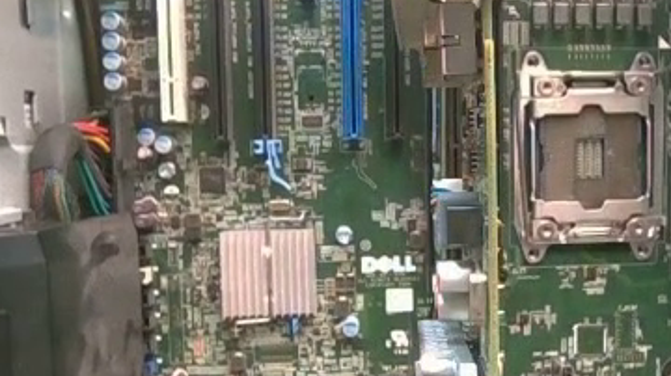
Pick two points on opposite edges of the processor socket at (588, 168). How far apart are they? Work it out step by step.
True size ≈ 8.3 cm
Edges: (588, 73), (588, 242)
Apparent size = 242 - 73 = 169 px
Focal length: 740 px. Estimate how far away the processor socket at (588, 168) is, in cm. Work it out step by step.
Distance = focal length × true size / apparent size = 740 × 8.3 / 169 = 36.3 cm
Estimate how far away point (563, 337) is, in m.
0.370
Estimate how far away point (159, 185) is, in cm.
34.4
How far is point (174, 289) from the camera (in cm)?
35.0
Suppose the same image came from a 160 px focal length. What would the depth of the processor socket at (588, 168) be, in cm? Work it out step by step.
Distance = focal length × true size / apparent size = 160 × 8.3 / 169 = 7.9 cm
